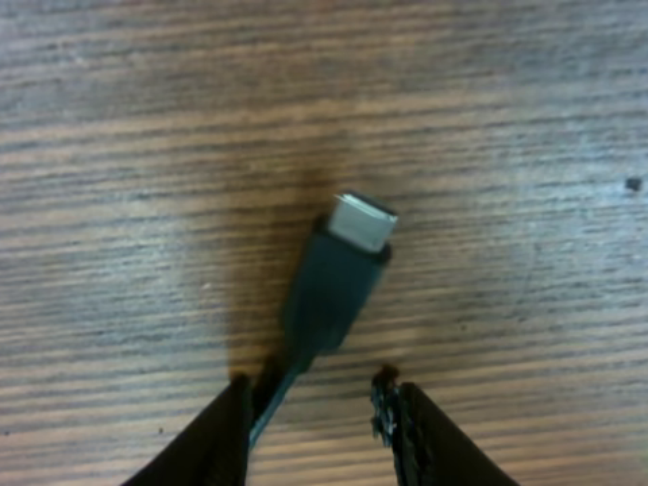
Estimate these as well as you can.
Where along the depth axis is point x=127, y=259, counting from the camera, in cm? 7.1 cm from the camera.
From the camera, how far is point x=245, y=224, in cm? It's about 6.9 cm away.
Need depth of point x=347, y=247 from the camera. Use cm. Roughly 7.0 cm from the viewpoint.
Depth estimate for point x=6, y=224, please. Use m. Maybe 0.066 m.
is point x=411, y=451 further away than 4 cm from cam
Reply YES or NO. YES
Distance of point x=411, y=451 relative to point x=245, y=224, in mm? roughly 50 mm
